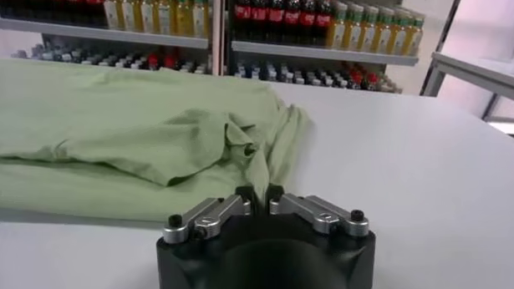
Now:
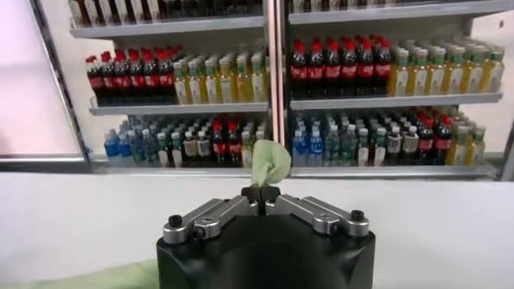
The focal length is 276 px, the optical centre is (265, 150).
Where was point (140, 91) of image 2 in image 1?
[60, 6]
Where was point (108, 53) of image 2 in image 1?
out of view
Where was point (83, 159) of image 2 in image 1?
out of view
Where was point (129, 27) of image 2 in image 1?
out of view
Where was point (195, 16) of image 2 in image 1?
out of view
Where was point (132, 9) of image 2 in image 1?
out of view
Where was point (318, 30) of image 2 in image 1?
out of view
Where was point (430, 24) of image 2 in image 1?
out of view
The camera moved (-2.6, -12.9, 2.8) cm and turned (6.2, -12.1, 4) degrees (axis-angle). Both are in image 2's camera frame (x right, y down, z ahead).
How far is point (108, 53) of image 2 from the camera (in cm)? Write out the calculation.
In image 1: out of view, so can't triangulate
Depth ≈ 136.5 cm
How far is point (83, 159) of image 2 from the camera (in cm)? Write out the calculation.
In image 1: out of view, so can't triangulate
Depth ≈ 144.3 cm
